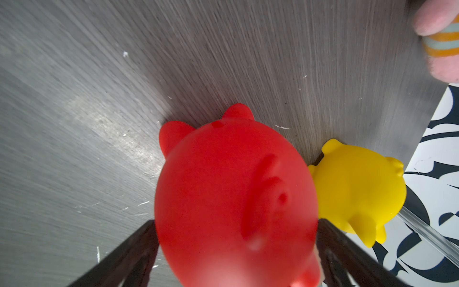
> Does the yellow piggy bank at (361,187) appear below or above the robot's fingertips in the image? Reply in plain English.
The yellow piggy bank at (361,187) appears above the robot's fingertips in the image.
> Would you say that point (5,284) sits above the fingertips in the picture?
No.
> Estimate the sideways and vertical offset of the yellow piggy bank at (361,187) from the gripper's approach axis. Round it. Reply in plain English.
It's 15cm right and 5cm down.
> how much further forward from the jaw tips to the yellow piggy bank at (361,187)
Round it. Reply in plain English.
Around 8cm to go.
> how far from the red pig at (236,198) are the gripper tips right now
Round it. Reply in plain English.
The red pig at (236,198) is 3cm away.
